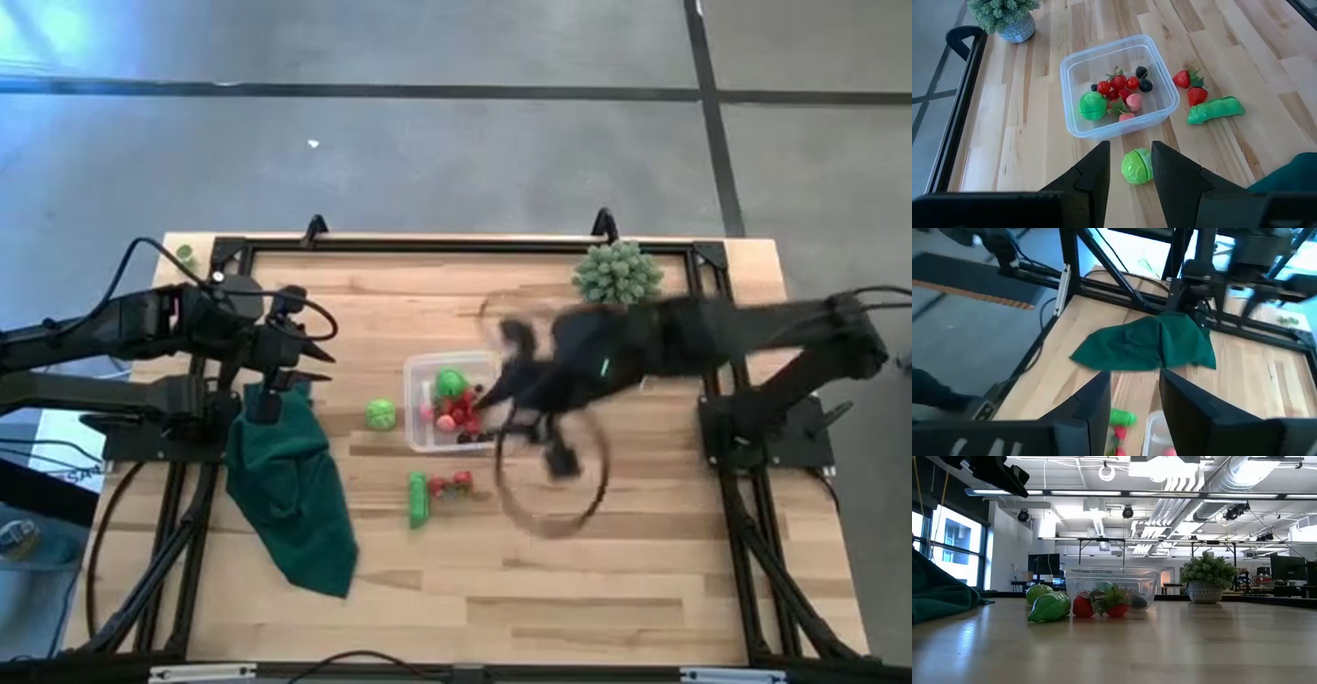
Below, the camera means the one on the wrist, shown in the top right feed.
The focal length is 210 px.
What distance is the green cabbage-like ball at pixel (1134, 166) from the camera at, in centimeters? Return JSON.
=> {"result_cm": 29.0}
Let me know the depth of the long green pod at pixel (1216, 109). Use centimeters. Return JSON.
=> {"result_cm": 32.4}
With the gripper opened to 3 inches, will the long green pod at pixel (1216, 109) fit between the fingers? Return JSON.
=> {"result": true}
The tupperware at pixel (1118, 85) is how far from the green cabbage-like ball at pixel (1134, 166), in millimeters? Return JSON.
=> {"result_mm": 155}
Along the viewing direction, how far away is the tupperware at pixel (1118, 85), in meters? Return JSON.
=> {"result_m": 0.377}
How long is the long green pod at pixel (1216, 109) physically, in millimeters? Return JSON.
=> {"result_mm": 86}
